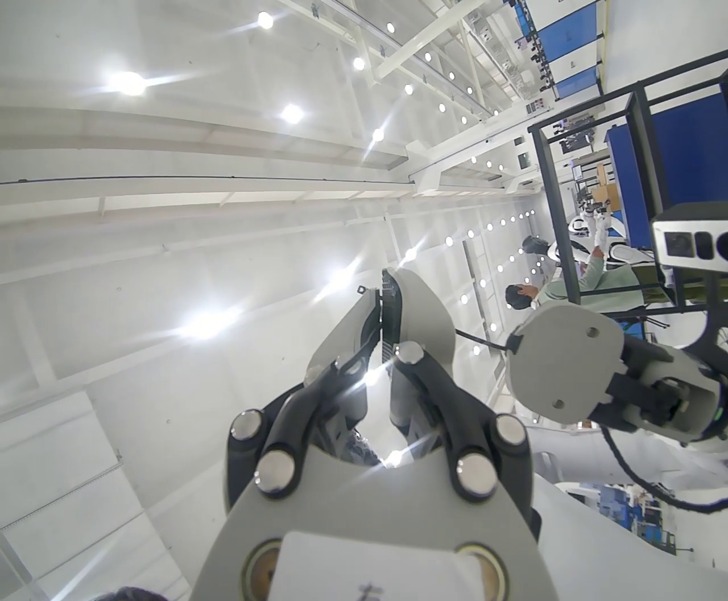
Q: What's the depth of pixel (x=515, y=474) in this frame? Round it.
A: about 6 centimetres
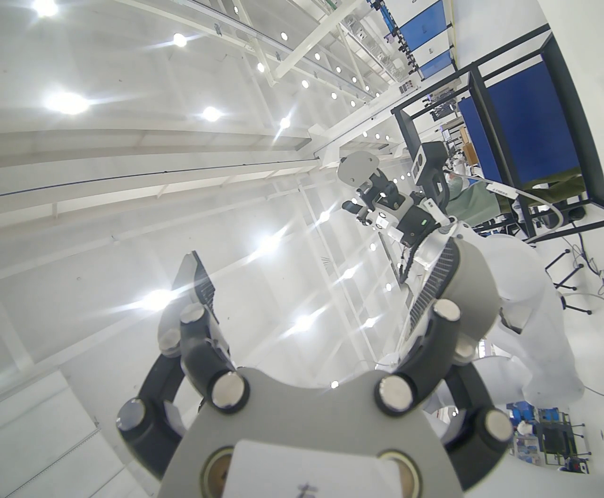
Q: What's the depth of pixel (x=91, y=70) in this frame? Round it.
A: about 277 centimetres
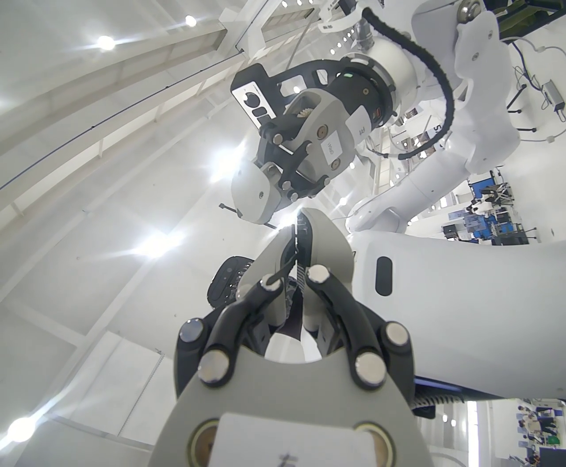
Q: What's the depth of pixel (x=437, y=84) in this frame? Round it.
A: about 19 centimetres
